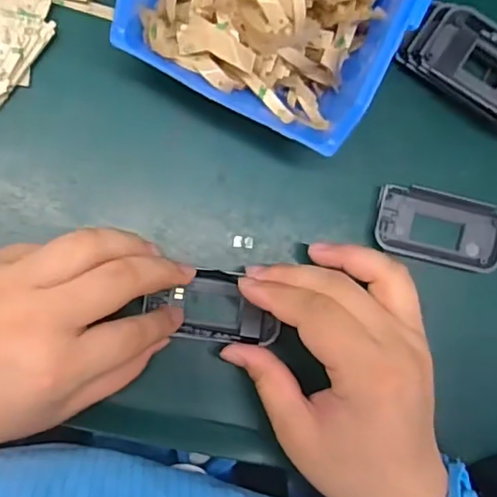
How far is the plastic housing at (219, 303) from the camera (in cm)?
31.6
